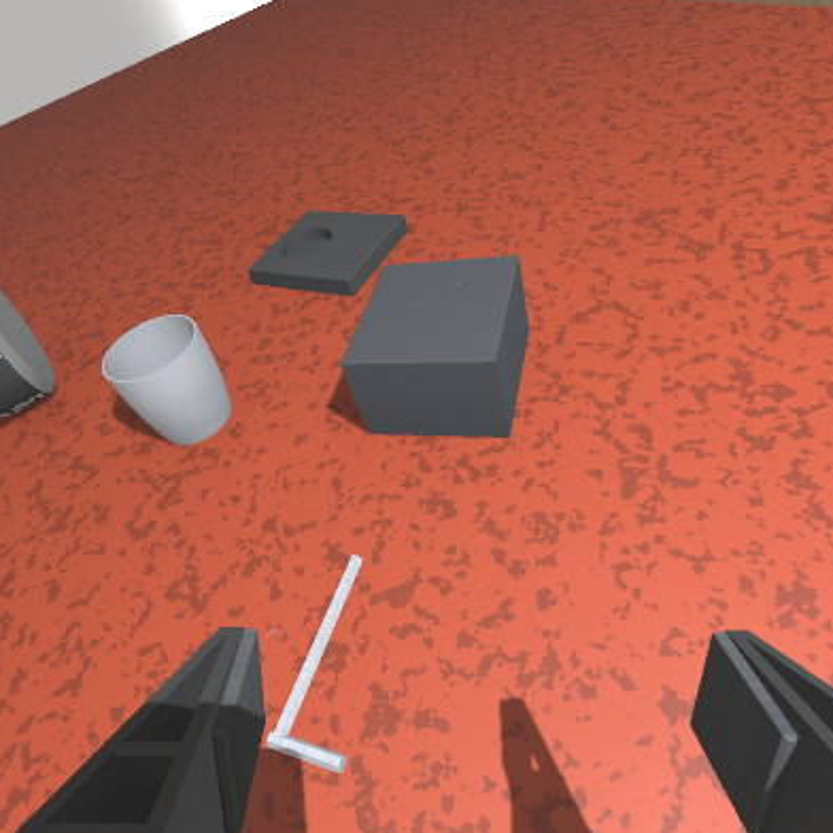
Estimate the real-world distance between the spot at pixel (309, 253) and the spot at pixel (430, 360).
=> 19.1 centimetres
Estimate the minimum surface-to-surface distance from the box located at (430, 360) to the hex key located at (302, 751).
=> 6.1 centimetres
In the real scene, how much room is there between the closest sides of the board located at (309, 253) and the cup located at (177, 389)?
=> 8.3 centimetres
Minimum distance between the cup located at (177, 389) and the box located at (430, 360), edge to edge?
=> 7.3 centimetres
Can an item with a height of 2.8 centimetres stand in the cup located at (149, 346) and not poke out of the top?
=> yep
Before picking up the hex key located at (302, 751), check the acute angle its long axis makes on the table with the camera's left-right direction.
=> 71°
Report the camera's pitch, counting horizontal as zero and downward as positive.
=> 44°
